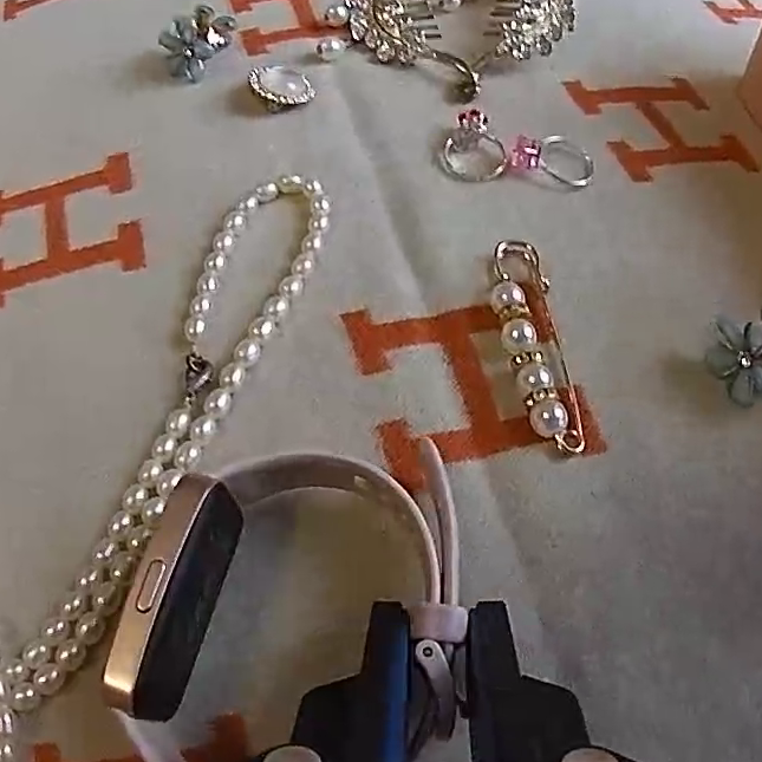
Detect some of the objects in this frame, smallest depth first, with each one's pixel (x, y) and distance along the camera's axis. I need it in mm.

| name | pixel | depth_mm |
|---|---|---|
| pearl safety pin brooch | [551, 399] | 150 |
| blue flower earring | [191, 40] | 185 |

